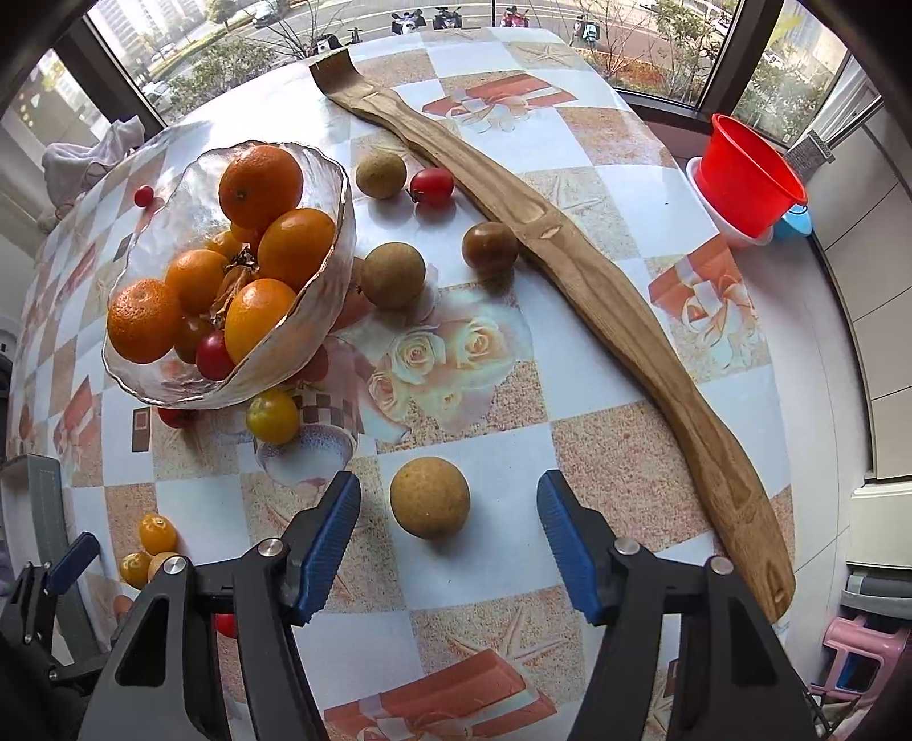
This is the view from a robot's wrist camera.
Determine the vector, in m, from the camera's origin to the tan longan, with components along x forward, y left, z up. 0.103, 0.005, -0.033
